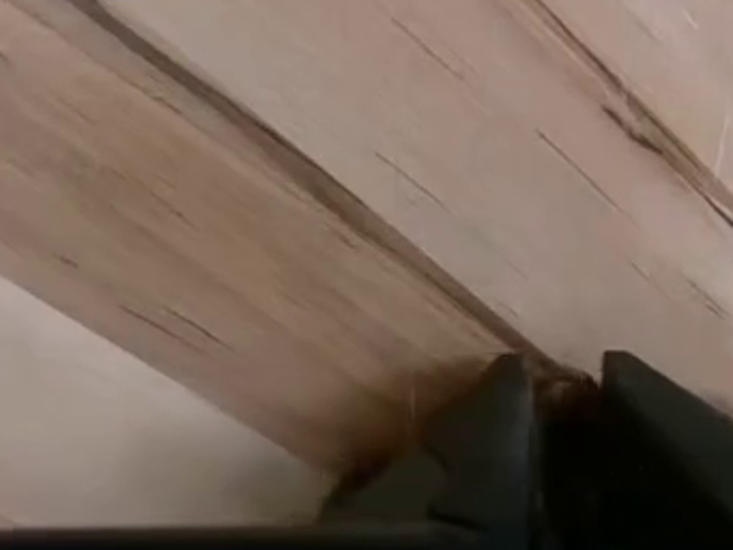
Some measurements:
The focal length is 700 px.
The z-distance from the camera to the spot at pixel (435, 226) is 11 centimeters.
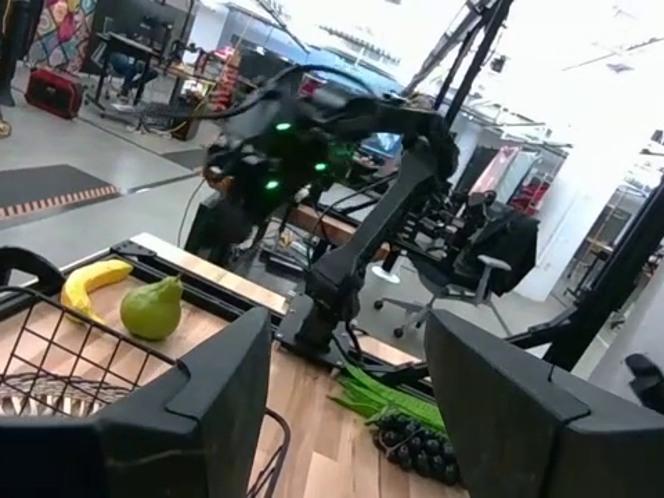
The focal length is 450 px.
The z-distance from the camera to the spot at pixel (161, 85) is 542 centimeters.
